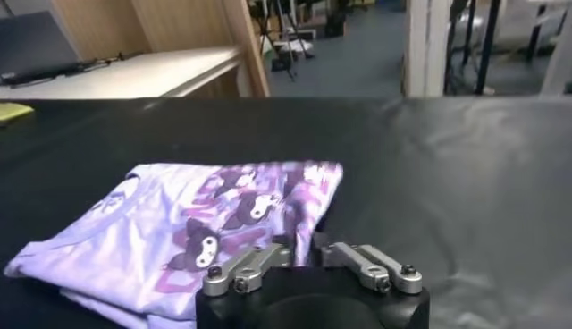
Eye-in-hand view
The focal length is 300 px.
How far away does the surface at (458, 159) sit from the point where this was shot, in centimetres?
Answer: 33 centimetres from the camera.
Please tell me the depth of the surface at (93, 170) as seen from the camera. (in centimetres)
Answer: 48 centimetres or so.
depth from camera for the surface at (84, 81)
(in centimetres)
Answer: 116 centimetres.
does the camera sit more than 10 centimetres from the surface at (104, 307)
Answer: yes
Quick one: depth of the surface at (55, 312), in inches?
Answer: Approximately 10 inches.
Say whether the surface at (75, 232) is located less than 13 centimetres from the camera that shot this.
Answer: no
